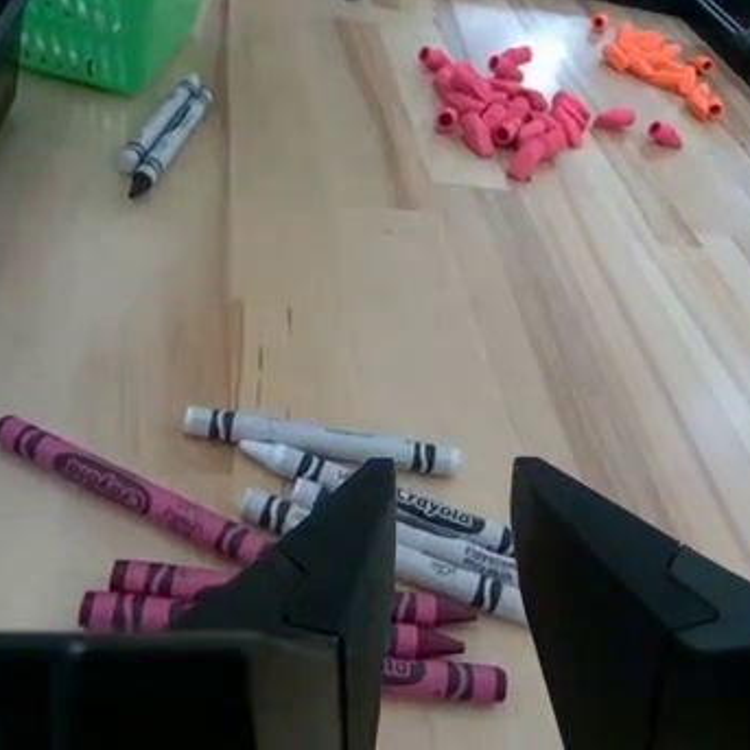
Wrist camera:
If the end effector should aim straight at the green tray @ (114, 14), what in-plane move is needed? left 0.126 m / up 0.087 m
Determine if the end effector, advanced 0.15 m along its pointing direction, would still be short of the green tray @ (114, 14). yes
